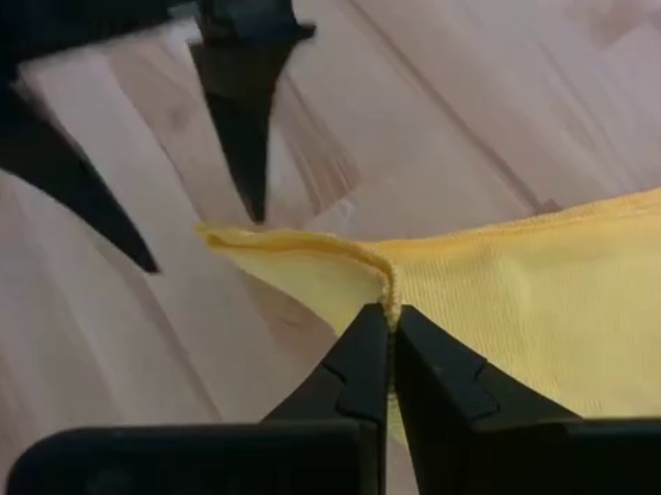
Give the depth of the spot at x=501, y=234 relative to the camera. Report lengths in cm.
Its depth is about 21.8cm.
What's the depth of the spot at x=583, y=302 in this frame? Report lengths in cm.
I'd say 20.4cm.
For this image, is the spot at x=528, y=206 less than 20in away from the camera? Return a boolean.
true
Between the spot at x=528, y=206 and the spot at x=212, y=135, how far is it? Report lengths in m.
Somewhere around 0.177m.
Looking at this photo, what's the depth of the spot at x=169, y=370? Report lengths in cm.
24.4cm.
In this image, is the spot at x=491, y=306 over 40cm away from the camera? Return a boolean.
false
